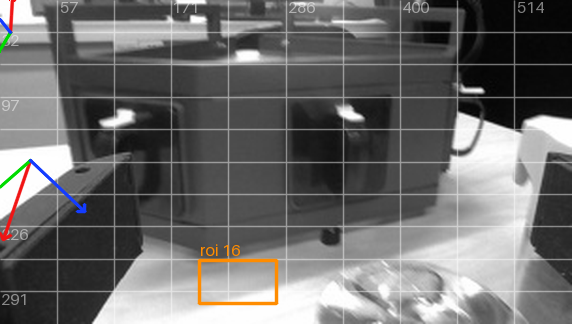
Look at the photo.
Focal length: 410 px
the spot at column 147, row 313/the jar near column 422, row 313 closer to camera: jar near column 422, row 313
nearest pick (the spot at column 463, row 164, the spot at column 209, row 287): spot at column 209, row 287
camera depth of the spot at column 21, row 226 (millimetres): 63
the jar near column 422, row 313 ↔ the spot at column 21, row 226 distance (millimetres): 78
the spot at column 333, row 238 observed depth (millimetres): 272
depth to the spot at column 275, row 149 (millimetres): 229
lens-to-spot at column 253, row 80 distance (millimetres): 213
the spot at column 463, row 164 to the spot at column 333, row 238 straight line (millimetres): 211
